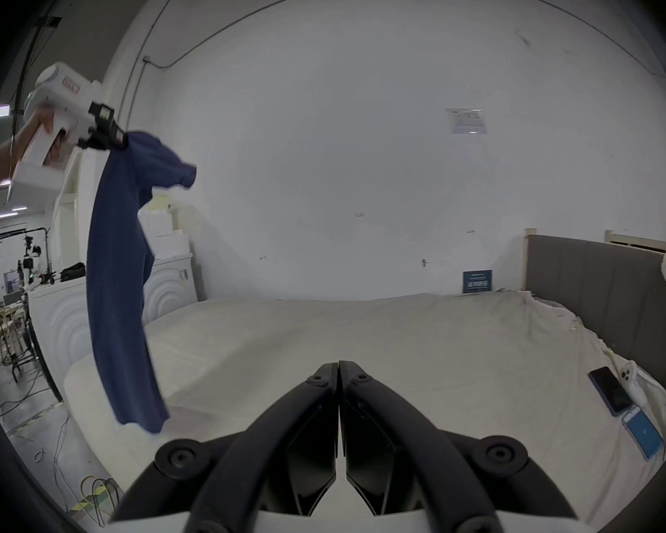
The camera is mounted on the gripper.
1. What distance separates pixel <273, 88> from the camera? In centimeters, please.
120 cm
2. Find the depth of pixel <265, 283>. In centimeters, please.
143 cm
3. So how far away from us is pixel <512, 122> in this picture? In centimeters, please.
83 cm
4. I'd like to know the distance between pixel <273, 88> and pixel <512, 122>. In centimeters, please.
155 cm
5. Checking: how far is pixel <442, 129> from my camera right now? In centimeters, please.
98 cm
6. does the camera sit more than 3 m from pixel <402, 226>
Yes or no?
no
